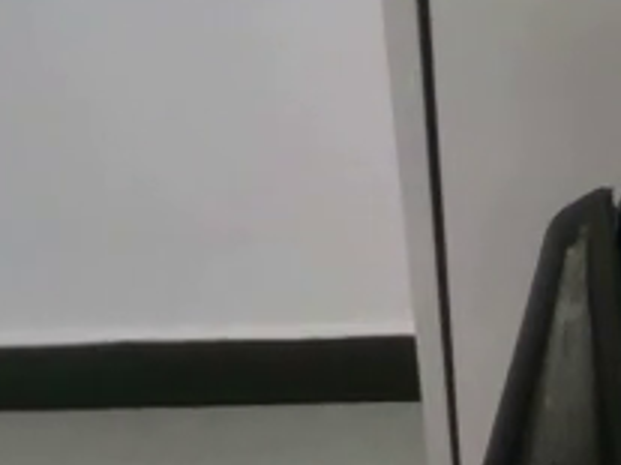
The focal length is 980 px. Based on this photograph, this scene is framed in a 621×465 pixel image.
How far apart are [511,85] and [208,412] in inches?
20.77

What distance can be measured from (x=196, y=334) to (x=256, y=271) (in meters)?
0.07

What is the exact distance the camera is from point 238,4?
0.54 metres

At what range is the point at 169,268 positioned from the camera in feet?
2.19

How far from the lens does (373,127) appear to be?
571mm

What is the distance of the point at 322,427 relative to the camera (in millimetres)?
701

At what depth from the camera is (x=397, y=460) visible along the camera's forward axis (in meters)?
0.67

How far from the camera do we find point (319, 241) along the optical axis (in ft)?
2.08

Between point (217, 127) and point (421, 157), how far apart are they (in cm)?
34.4

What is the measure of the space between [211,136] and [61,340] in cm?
21.1

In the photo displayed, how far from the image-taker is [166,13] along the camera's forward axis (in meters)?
0.55

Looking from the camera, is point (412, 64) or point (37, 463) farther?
point (37, 463)

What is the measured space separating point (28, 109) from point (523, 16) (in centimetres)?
42.5

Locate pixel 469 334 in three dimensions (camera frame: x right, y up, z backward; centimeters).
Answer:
(4.8, -3.1, -29.2)

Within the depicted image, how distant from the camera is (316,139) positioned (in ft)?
1.91

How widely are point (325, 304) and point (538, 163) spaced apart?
423 millimetres

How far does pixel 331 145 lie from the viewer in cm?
58.5

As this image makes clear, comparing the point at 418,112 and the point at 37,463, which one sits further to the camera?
the point at 37,463

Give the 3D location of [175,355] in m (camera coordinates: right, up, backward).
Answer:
(-0.087, -0.084, -0.706)

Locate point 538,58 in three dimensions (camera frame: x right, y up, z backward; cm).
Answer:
(5.5, 4.2, -23.5)
